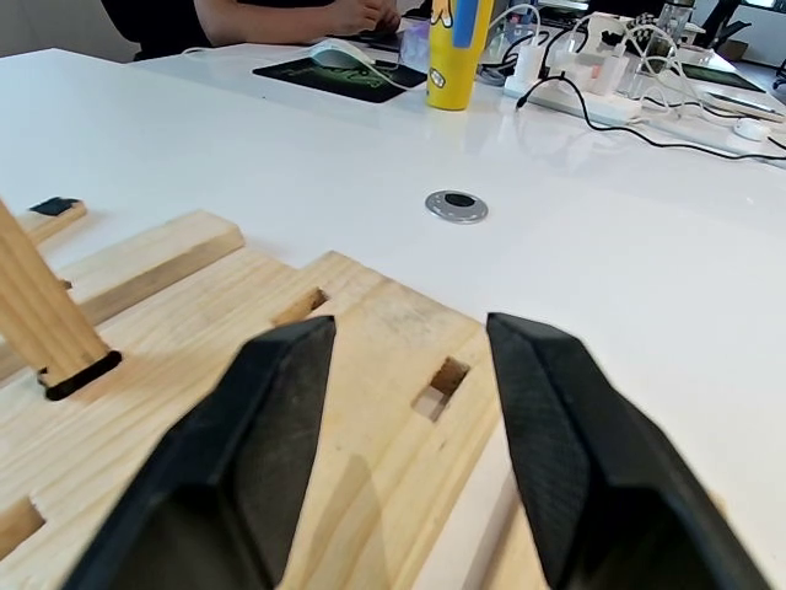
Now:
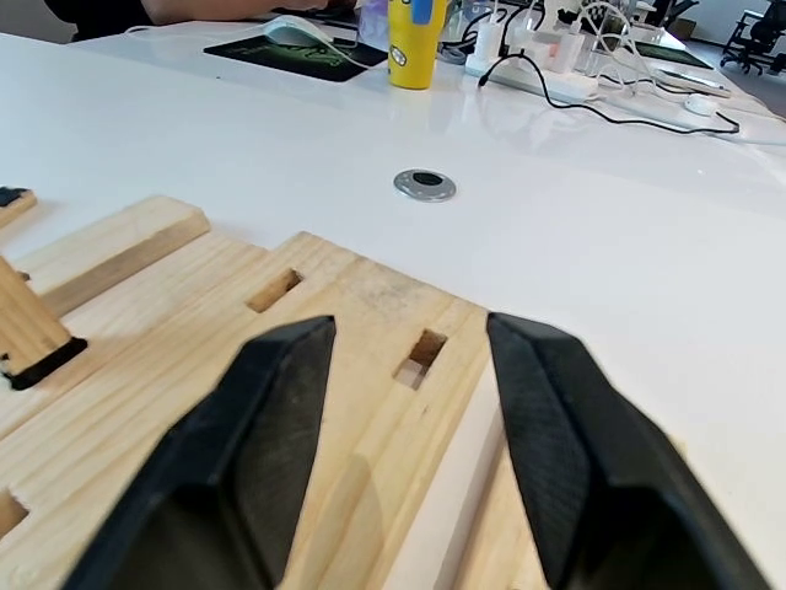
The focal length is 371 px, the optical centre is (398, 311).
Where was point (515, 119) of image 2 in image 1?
[553, 141]
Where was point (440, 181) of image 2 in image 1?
[472, 202]
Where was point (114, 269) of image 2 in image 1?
[151, 281]
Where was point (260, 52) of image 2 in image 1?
[306, 73]
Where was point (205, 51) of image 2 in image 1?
[254, 72]
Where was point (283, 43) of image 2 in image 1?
[327, 65]
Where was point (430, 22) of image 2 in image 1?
[470, 45]
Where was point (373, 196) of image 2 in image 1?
[404, 216]
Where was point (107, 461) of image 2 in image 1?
[125, 474]
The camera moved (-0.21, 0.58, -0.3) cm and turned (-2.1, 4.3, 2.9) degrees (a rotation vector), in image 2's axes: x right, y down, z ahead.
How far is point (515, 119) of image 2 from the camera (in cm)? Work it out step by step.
Same point in image 1: (553, 141)
Lens distortion: small
Without the rotation = (553, 141) rotated by (2.1, -4.3, -2.9) degrees = (515, 122)
Parallax in y = 122 - 119 = 3 px, too small to triangulate
Depth by eye ≈ 51.0 cm
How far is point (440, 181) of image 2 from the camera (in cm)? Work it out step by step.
Same point in image 1: (472, 202)
Lens distortion: small
Without the rotation = (472, 202) rotated by (2.1, -4.3, -2.9) degrees = (438, 185)
Parallax in y = 185 - 181 = 4 px, too small to triangulate
Depth by eye ≈ 35.0 cm
